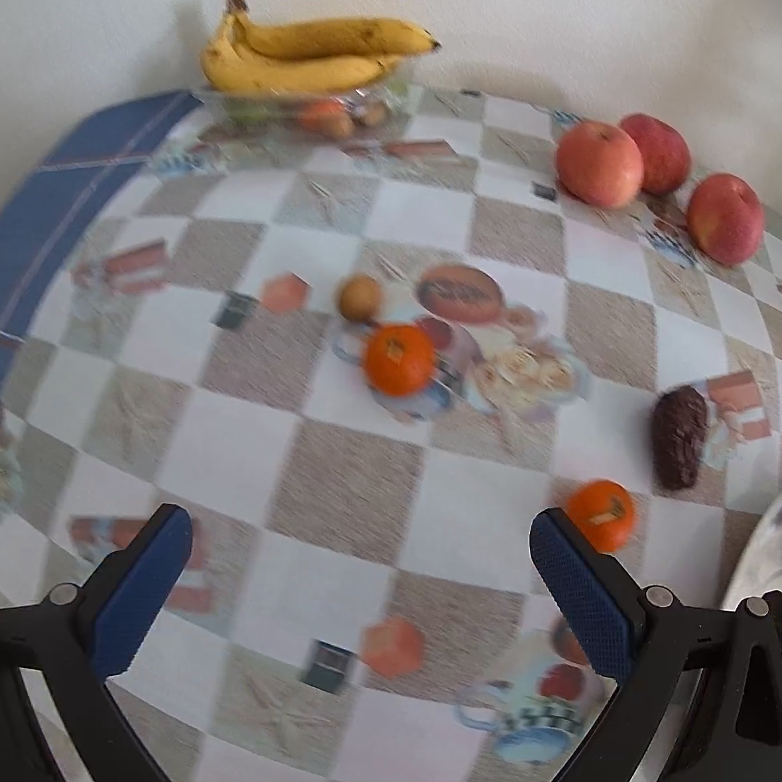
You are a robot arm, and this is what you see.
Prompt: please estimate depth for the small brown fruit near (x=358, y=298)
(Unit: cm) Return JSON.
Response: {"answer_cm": 21.3}

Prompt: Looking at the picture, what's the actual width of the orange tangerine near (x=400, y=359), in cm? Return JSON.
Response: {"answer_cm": 3.8}

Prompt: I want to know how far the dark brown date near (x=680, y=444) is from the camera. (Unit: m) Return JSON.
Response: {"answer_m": 0.166}

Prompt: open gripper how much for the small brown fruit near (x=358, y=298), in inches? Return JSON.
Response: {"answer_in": 1.0}

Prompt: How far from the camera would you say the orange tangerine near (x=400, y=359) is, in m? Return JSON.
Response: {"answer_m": 0.193}

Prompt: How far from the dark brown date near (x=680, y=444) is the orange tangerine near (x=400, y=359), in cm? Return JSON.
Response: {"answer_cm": 16.0}

